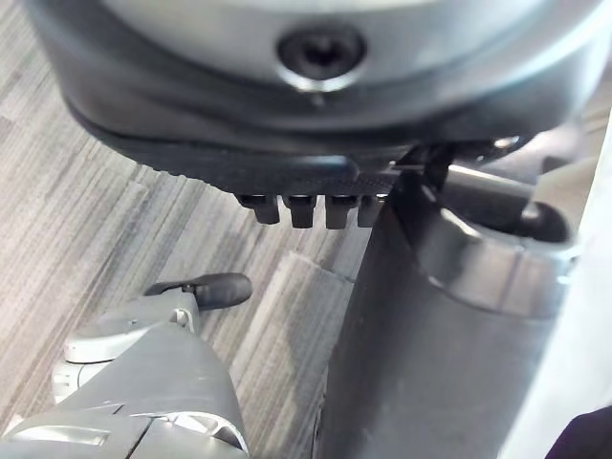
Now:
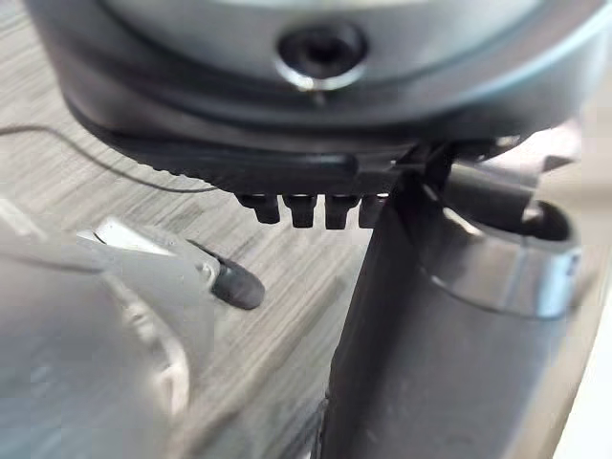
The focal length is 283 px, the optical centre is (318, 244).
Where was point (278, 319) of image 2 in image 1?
hidden
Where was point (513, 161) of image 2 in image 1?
moved
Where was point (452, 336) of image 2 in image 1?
moved
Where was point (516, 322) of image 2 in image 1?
moved
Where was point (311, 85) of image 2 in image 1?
moved
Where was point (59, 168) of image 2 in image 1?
hidden
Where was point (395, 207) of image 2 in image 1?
on the gripper
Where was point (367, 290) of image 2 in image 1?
on the gripper
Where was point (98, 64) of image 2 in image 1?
on the gripper
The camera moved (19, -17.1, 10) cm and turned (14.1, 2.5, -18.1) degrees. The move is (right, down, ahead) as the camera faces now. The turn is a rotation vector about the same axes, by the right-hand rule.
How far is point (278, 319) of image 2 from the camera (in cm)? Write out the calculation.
Match in image 1: hidden, so can't triangulate
Depth by eye ≈ 55.0 cm
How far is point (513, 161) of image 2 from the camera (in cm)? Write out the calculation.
Match in image 1: it moved, so can't triangulate
Depth by eye ≈ 5.0 cm
